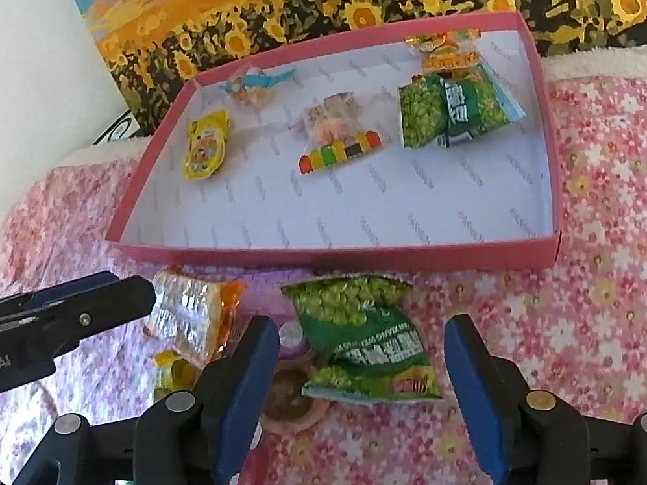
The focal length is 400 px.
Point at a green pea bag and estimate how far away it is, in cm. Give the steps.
Position in the image: (354, 323)
Opposite edges: (348, 276), (373, 403)
Apparent size = √((373 - 348)² + (403 - 276)²) = 129 px
Actual size ≈ 5.5 cm
Depth = focal length · actual size / apparent size = 400 · 5.5 / 129 = 17.1 cm
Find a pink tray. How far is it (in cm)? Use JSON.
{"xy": [498, 217], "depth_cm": 19.0}
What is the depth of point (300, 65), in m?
0.30
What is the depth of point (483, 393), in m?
0.08
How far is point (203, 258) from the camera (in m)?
0.21
